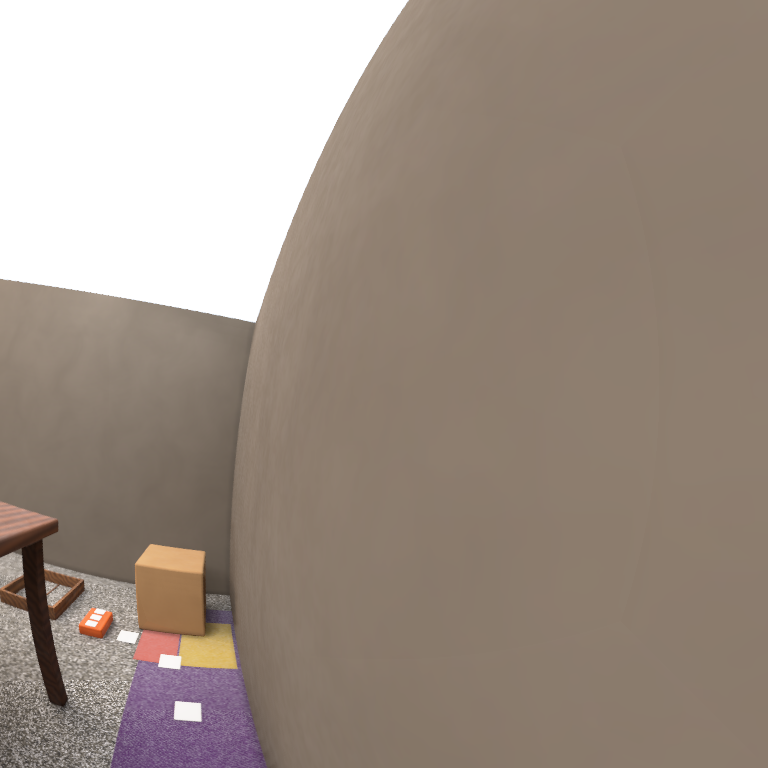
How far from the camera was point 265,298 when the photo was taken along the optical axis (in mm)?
2038

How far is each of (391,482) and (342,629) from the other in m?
0.162

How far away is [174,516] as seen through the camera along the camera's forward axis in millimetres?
2131

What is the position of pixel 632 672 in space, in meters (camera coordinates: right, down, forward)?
(0.078, 0.091, 0.063)

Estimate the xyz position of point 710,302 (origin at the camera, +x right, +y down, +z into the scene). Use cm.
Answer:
(9.6, -2.4, 6.9)

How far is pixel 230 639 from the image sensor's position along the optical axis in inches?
58.43

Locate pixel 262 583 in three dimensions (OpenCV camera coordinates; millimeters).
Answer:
(-281, 462, 688)

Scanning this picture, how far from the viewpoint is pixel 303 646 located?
356mm

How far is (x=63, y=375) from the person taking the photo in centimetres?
190.2

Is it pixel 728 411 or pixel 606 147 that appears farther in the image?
pixel 606 147

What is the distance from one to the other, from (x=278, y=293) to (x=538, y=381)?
4.099 ft

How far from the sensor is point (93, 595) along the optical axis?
142.2cm

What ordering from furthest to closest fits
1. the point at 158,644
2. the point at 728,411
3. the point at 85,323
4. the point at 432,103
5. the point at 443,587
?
the point at 85,323, the point at 158,644, the point at 432,103, the point at 443,587, the point at 728,411

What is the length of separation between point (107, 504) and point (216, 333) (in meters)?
1.600

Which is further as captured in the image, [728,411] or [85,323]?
[85,323]

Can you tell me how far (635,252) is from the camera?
9.5 cm

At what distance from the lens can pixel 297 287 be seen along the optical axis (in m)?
0.796

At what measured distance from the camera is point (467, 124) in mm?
207

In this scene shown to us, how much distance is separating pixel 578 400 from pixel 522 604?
8.3 centimetres

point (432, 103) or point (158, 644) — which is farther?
point (158, 644)

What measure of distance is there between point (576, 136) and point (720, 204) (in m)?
0.083

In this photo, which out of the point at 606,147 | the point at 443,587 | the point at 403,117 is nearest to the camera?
the point at 606,147

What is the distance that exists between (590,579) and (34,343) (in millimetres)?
3357
